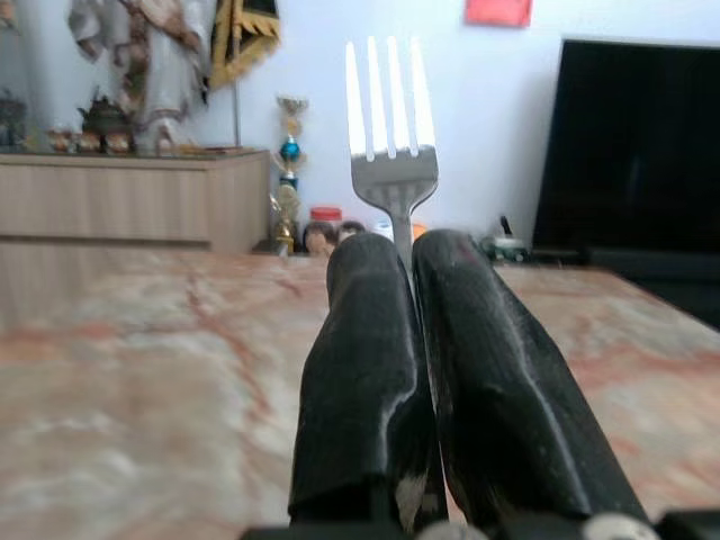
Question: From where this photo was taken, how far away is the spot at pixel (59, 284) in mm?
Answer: 978 millimeters.

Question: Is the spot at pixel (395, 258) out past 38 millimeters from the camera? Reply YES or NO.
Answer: YES.

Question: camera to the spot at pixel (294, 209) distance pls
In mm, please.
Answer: 1400 millimeters.

